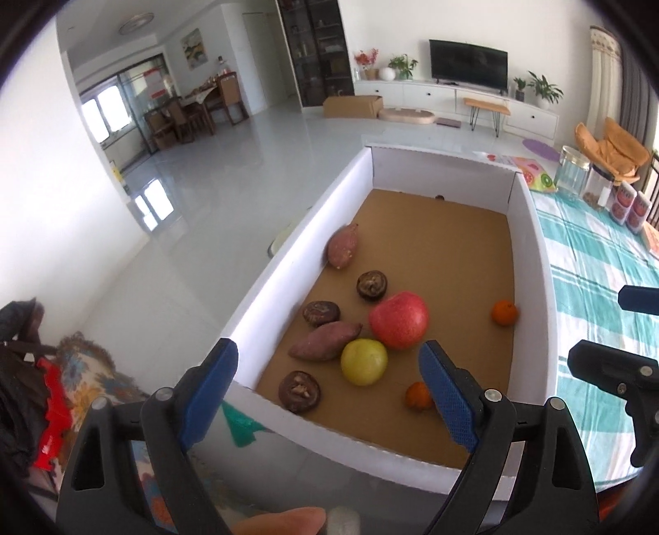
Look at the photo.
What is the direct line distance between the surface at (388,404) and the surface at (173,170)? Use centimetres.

335.3cm.

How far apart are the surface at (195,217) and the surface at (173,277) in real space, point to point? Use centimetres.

57.1cm.

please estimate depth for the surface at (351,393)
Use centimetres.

26.1cm.

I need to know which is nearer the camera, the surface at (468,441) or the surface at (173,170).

The surface at (468,441).

